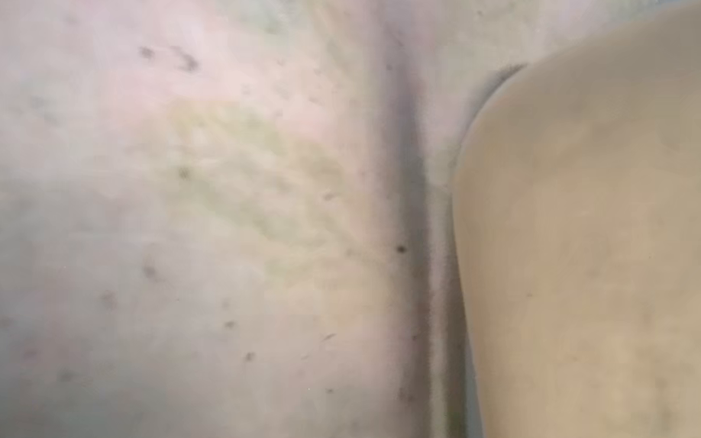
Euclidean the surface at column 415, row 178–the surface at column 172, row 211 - 5 cm.
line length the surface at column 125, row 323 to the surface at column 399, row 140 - 6 cm.
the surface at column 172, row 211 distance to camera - 8 cm.
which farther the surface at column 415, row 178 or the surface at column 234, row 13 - The surface at column 415, row 178.
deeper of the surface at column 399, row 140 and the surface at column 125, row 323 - The surface at column 399, row 140.
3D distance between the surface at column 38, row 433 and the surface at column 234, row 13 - 6 cm.
